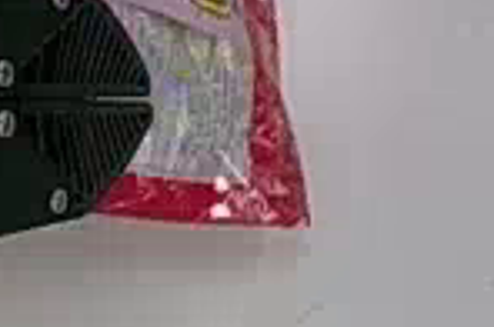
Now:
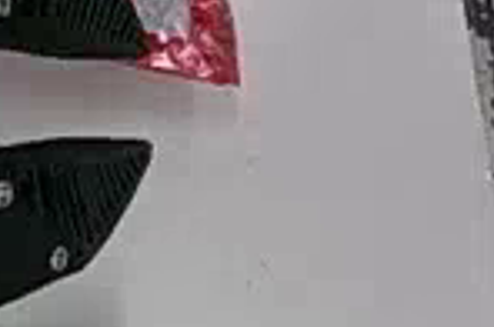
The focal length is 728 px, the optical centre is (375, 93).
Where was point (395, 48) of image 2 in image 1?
[477, 171]
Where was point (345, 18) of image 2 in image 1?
[420, 142]
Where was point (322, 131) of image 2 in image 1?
[397, 275]
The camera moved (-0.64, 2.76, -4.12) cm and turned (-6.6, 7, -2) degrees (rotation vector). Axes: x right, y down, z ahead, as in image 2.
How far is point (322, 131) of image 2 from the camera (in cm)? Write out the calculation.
Match in image 1: (397, 275)
Lens distortion: small
Corrected for the turn = (397, 275) rotated by (6.6, -7, 2) degrees = (303, 188)
Parallax in y = 188 - 131 = 57 px
Pixels from centre = 188 - 93 = 95 px
Depth = (focal length * move down - pixels from centre * move ahead) / parallax = (728 * 2.76 - 95 * (-4.12)) / 57 = (2009.28 - (-391.4)) / 57 = 2400.68 / 57 = 42.1 cm
